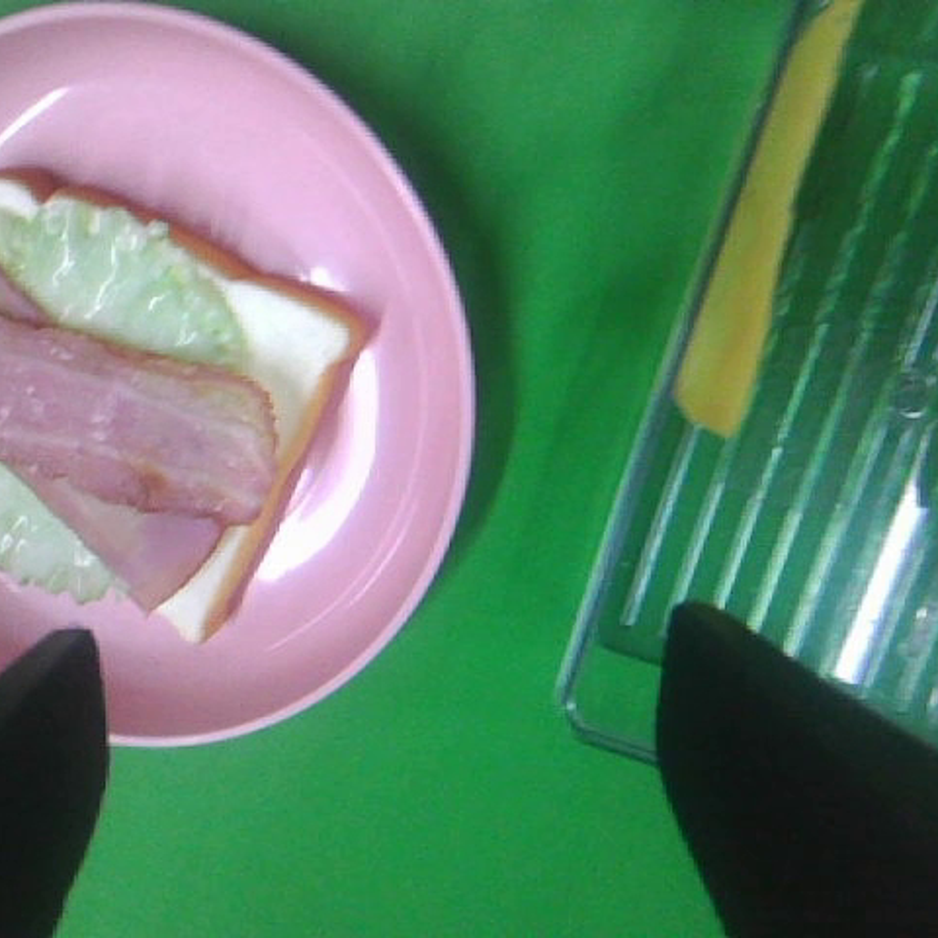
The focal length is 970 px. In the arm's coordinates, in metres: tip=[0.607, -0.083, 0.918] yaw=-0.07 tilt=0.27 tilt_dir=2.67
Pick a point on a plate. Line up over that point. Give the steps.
Plate: pixel (159, 106)
Where the gripper would land: (498, 392)
Error right in the picture ≈ -0.101 m
Error up in the picture ≈ 0.079 m
Picture right, in the arm's axes = (cos(yaw), sin(yaw)) = (cos(-0.07), sin(-0.07)) = (0.998, -0.070)
Picture up, in the arm's axes = (-sin(yaw), cos(yaw)) = (0.070, 0.998)
Move = error right * picture right + error up * picture up = -0.101 * (0.998, -0.070) + 0.079 * (0.070, 0.998) = (-0.095, 0.086) m
Target = tip + move = (0.607, -0.083) + (-0.095, 0.086) = (0.512, 0.003) m
Length of the move = sqrt((-0.095)^2 + 0.086^2) = 0.128 m
Lined up before moving (within 0.02 m)? 0.128 >= 0.02, so no
